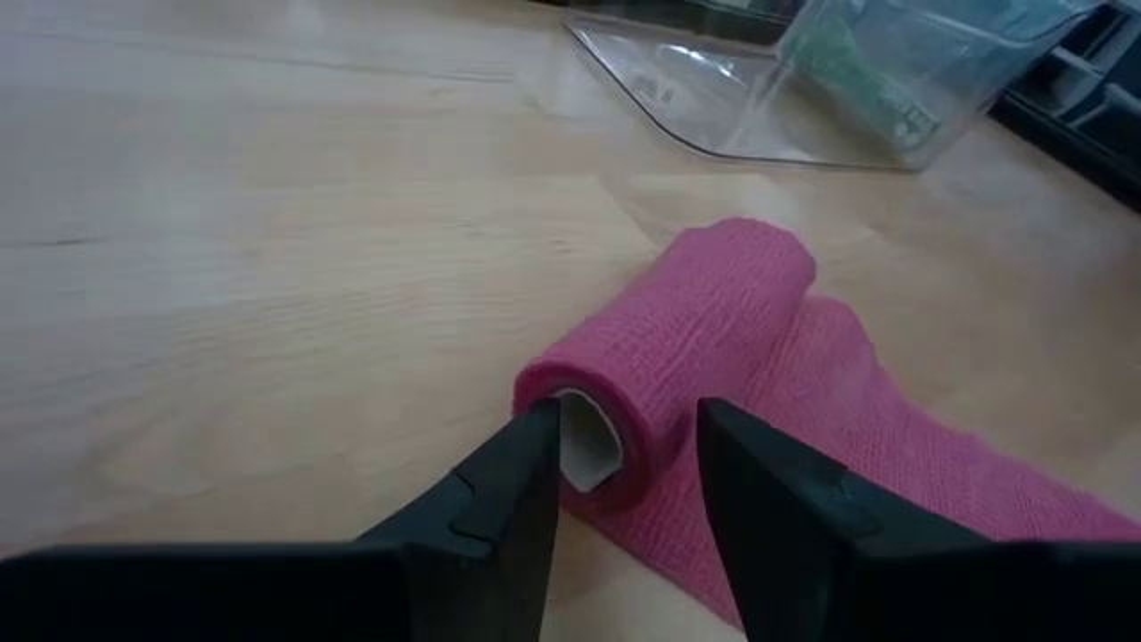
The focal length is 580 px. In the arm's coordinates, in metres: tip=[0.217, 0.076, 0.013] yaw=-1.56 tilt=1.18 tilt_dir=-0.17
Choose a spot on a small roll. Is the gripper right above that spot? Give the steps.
Small roll: pixel (687, 339)
Spot straight below the gripper: (627, 426)
Gap right in the picture ≈ 0.014 m
Gap up in the picture ≈ 0.024 m
Picture right, in the arm's axes = (cos(yaw), sin(yaw)) = (cos(-1.56), sin(-1.56)) = (0.011, -1.000)
Picture up, in the arm's axes = (-sin(yaw), cos(yaw)) = (1.000, 0.011)
Move = gap right × picture right + gap up × picture up = 0.014 × (0.011, -1.000) + 0.024 × (1.000, 0.011) = (0.024, -0.014) m
New position = tip + move = (0.217, 0.076) + (0.024, -0.014) = (0.241, 0.062) m
Length of the move = √(0.024² + (-0.014)²) = 0.028 m
Lined up (within 0.02 m)? 0.028 ≥ 0.02, so no
